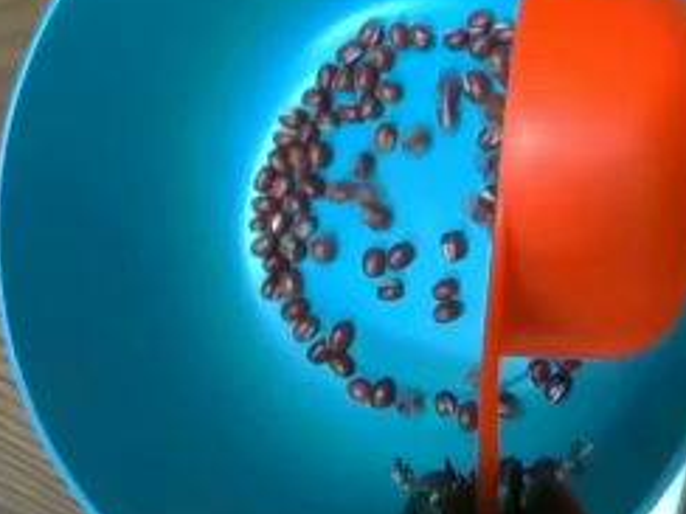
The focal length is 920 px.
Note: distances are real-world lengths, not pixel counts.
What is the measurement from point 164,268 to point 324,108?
0.195 ft

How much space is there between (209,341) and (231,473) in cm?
3.8

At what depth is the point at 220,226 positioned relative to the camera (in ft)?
0.86

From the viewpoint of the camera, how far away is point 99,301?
239 millimetres

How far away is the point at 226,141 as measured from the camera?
0.847 feet

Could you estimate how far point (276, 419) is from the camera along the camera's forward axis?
24.8 centimetres

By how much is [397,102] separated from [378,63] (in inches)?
0.46

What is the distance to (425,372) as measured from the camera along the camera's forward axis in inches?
9.54

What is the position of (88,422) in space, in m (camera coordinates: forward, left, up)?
(0.225, 0.056, -0.037)

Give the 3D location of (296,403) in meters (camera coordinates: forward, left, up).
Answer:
(0.252, 0.011, -0.038)

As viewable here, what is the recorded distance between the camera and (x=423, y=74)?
0.779 feet

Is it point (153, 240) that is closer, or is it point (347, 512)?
point (347, 512)

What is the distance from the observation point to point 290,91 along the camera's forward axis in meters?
0.25

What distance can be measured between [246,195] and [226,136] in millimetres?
17

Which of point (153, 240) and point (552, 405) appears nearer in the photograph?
point (552, 405)

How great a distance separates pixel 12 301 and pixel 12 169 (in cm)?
3.0

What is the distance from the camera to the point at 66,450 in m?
0.22

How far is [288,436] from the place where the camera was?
0.806 ft

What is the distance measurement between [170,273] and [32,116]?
0.05 m

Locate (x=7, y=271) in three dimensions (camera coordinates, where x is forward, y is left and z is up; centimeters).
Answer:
(22.4, 7.4, -0.3)
